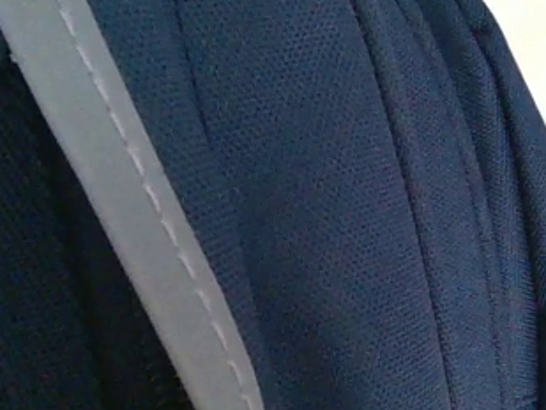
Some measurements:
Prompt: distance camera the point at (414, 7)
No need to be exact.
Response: 0.14 m

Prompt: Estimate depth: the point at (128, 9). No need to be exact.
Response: 0.08 m

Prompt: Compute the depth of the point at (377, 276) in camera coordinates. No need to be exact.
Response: 0.11 m

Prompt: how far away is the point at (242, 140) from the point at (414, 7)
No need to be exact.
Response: 0.06 m

